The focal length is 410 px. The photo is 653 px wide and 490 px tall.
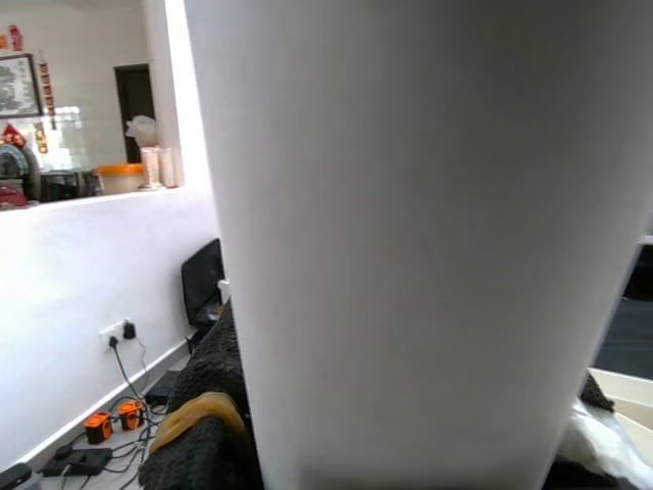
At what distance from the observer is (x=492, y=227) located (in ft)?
0.145

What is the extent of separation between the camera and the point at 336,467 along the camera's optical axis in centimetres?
5.7

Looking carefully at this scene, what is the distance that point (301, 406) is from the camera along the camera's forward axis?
0.184 ft

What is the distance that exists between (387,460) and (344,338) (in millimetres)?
19

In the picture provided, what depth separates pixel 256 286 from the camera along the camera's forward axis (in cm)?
5.6

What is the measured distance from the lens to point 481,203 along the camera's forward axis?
0.144ft

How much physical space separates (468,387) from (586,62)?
38 millimetres

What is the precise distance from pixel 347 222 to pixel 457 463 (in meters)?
0.036

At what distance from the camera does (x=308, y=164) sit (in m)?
0.047

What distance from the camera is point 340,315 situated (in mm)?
50

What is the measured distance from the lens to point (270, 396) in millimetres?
59

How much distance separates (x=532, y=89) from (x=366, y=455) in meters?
0.049

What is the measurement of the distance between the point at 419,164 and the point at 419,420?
0.107ft

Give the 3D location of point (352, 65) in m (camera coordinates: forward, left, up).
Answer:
(0.043, -0.002, 0.018)

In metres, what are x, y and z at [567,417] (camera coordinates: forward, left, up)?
(0.063, -0.037, -0.027)

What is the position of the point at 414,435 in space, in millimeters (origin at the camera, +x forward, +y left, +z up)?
(54, -11, -26)

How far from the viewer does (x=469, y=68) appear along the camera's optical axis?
0.041 meters
